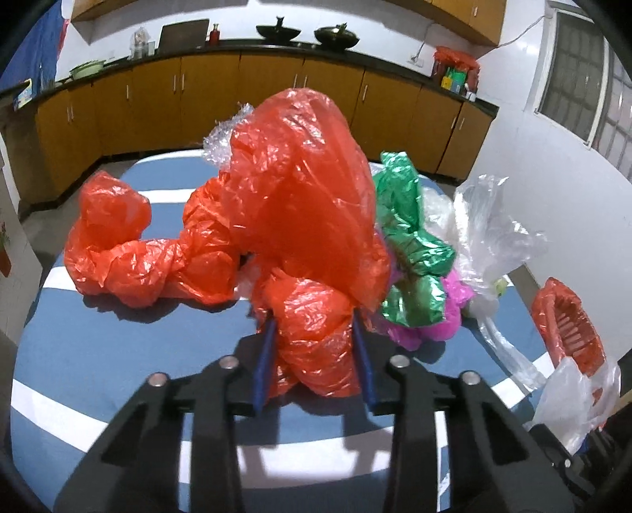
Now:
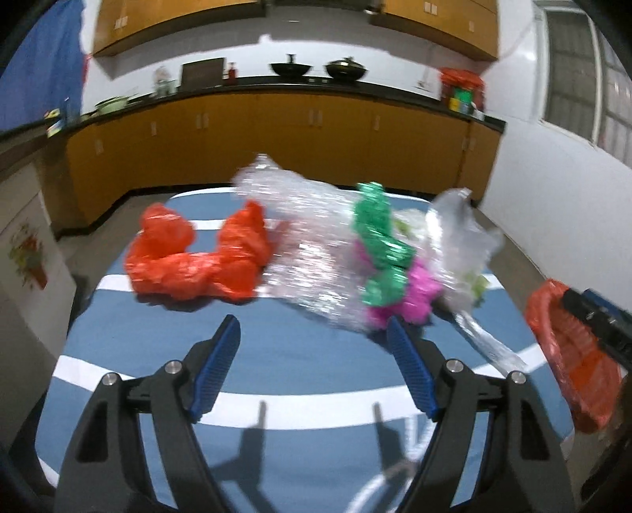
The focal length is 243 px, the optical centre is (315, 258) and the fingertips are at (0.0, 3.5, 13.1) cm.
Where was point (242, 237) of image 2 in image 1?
[215, 217]
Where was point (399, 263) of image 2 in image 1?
[438, 270]
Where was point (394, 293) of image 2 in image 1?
[431, 309]
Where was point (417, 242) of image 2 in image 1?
[439, 233]
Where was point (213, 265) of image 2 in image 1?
[177, 258]
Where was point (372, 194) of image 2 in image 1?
[396, 168]
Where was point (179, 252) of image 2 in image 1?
[132, 239]
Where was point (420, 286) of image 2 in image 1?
[454, 295]
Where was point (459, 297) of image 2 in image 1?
[488, 304]
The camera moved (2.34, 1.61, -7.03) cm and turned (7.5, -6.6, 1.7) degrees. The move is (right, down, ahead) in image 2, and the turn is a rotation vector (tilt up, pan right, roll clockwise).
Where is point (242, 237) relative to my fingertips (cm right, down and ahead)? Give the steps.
Same point in image 1: (215, 217)
Lens distortion: too large to triangulate
Estimated depth ≈ 24.6 cm
Right of the camera ≈ -7.7 cm
Down from the camera ≈ -2.1 cm
Offset = (right, down, depth) − fingertips = (-7.7, -2.1, 24.6) − (0.0, 3.5, 13.1) = (-7.7, -5.6, 11.5) cm
Between the fingers? no
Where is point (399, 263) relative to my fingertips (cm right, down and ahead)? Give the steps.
Same point in image 1: (438, 270)
Lens distortion: too large to triangulate
Estimated depth ≈ 19.2 cm
Right of the camera ≈ 7.0 cm
Down from the camera ≈ 0.4 cm
Offset = (right, down, depth) − fingertips = (7.0, 0.4, 19.2) − (0.0, 3.5, 13.1) = (7.0, -3.1, 6.1) cm
Between the fingers? no
